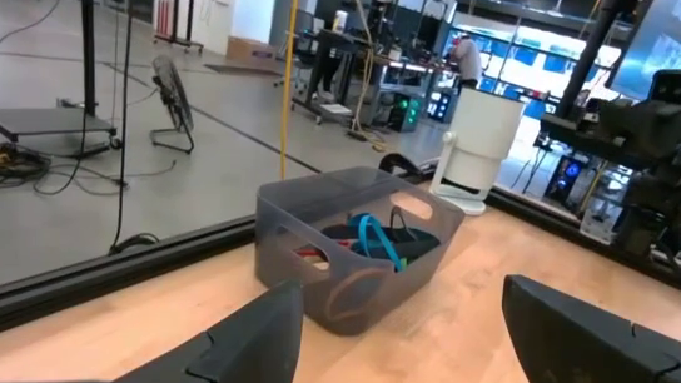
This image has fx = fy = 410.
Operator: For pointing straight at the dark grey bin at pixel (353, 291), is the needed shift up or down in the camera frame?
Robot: down
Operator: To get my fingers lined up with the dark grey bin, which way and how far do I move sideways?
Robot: 1.8 centimeters left
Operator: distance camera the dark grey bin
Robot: 30.2 centimeters
